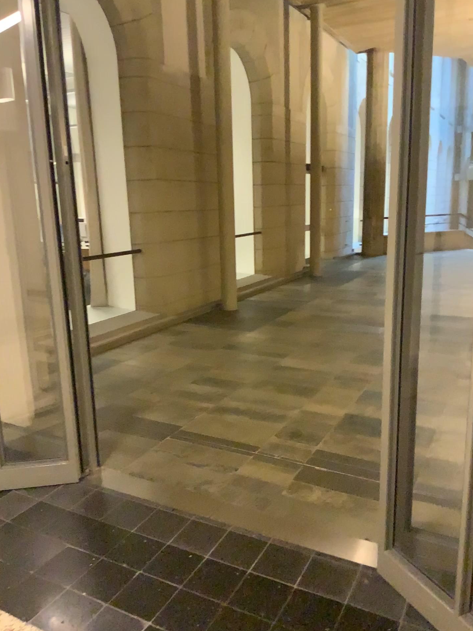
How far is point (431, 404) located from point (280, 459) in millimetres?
1421

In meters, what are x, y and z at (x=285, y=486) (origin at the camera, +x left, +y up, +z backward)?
(-0.26, -0.90, -2.77)

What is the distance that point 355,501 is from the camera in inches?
104

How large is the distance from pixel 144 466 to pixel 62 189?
1574 millimetres

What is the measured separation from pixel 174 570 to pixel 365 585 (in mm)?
760

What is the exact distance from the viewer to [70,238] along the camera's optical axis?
2.64 metres

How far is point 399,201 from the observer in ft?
5.82

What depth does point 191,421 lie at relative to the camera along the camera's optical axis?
11.8 feet

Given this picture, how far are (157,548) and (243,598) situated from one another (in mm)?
474

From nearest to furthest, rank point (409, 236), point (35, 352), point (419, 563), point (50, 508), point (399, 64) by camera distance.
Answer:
point (399, 64) < point (409, 236) < point (419, 563) < point (50, 508) < point (35, 352)

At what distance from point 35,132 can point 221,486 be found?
6.59ft

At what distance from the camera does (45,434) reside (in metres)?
3.39

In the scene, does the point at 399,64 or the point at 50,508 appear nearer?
the point at 399,64

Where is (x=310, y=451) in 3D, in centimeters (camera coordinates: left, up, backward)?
(-44, -81, -315)

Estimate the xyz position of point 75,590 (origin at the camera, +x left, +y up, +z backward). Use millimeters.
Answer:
(632, -1077, -2072)

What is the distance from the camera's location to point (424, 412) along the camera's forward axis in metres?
3.74

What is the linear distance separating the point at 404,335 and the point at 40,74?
2012 mm

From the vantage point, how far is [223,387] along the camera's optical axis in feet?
13.9

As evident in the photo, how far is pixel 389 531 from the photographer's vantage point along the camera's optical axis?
216 centimetres

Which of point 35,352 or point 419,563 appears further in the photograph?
point 35,352

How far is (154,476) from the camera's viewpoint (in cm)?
289

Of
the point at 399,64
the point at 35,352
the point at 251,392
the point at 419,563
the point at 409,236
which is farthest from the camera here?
the point at 251,392

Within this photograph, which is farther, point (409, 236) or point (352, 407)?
point (352, 407)
